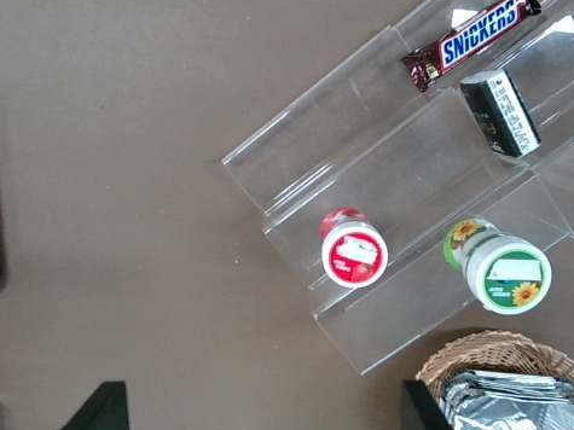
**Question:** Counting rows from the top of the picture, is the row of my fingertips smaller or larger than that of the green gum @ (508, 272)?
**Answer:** Larger

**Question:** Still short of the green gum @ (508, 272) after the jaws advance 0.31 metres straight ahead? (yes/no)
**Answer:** No

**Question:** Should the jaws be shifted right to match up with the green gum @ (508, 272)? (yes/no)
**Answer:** Yes

